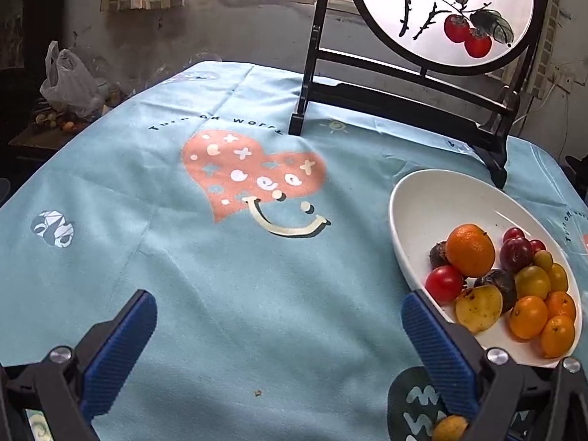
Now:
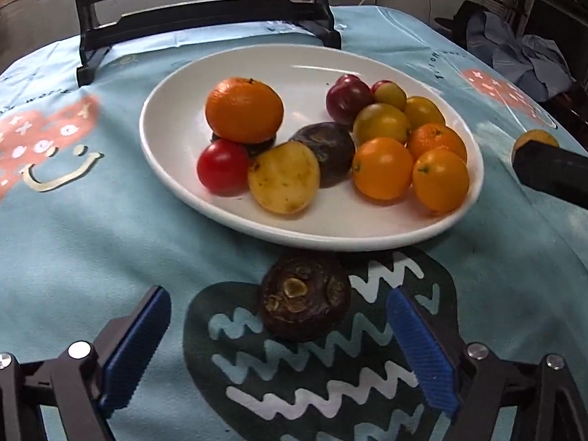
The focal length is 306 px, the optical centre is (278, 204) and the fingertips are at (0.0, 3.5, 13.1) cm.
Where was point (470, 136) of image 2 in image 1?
[578, 302]
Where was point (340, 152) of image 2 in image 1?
[510, 297]
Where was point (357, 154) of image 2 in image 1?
[519, 303]
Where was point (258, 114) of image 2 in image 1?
[484, 261]
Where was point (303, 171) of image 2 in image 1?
[497, 310]
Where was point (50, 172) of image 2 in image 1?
[280, 217]
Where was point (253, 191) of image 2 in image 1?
[458, 310]
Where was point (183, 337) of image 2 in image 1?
[388, 396]
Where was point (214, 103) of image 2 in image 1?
[462, 243]
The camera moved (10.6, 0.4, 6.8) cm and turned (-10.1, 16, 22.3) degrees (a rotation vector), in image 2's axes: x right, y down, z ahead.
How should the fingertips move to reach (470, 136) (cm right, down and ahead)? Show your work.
Same point in image 1: (578, 302)
Lens distortion: too large to triangulate
Estimated depth ~ 20.7 cm
Right of the camera ~ 15.5 cm
Down from the camera ~ -5.5 cm
From the fingertips = (right, down, depth) - fingertips = (15.5, -5.5, 20.7) - (0.0, 3.5, 13.1) = (15.5, -9.0, 7.6) cm
Between the fingers? no
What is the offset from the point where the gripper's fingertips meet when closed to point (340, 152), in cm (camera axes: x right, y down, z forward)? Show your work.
Same point in image 1: (510, 297)
Lens distortion: too large to triangulate
Estimated depth ~ 18.3 cm
Right of the camera = (x - centre x) * depth / focal length = (340 - 278) * 18.3 / 306 = 3.7 cm
Down from the camera = (y - centre y) * depth / focal length = (152 - 204) * 18.3 / 306 = -3.1 cm
From the fingertips = (right, down, depth) - fingertips = (3.7, -3.1, 18.3) - (0.0, 3.5, 13.1) = (3.7, -6.6, 5.2) cm
Between the fingers? no
